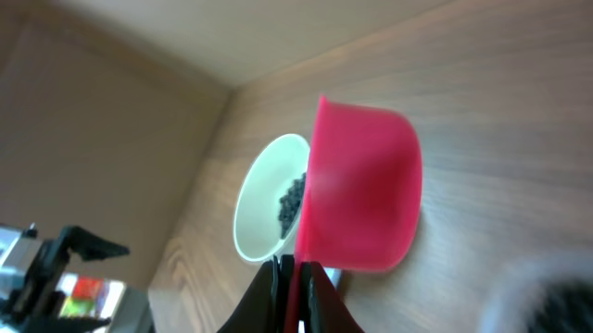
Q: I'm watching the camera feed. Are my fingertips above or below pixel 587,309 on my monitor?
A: above
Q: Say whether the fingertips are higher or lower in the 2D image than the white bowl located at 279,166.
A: lower
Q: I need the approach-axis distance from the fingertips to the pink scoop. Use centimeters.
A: approximately 3.2 centimeters
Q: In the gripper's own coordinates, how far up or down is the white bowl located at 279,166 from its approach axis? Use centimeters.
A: down 11.7 centimeters
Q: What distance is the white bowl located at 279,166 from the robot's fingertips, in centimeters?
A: approximately 35.7 centimeters
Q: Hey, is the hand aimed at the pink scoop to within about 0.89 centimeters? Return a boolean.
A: false
